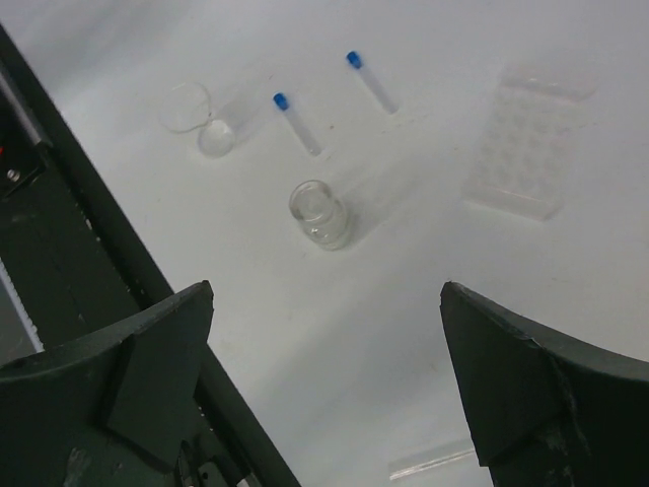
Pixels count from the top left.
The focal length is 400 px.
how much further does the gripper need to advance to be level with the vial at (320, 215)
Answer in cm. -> About 14.2 cm.
